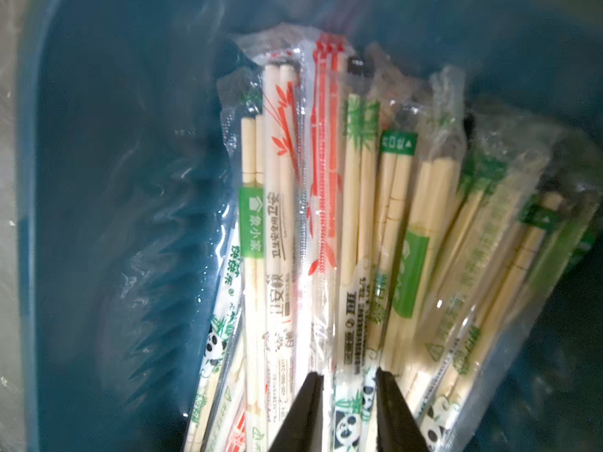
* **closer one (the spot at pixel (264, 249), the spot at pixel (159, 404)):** spot at pixel (264, 249)
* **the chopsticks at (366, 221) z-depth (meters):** 0.091
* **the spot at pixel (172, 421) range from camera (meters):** 0.160
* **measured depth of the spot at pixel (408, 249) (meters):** 0.088
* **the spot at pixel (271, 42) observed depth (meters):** 0.088
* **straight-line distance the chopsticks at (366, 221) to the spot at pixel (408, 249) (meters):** 0.017
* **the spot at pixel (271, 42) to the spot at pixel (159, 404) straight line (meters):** 0.164
